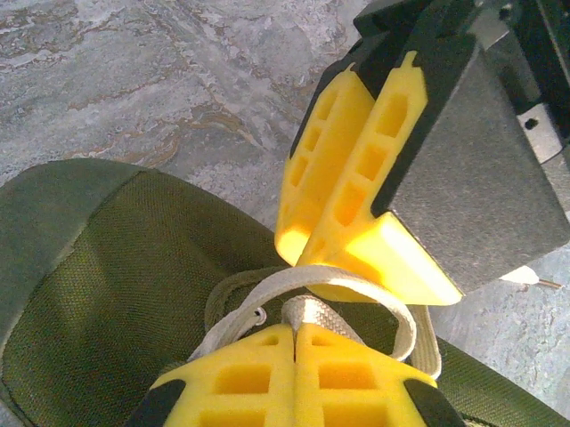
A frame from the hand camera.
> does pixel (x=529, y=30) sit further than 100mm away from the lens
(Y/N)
N
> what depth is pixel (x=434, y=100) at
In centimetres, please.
around 7.0cm
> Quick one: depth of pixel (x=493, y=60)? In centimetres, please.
around 7.9cm
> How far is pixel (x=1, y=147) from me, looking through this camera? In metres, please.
around 0.172m
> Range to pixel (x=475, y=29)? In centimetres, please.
around 7.1cm
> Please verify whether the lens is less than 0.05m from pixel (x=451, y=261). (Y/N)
N
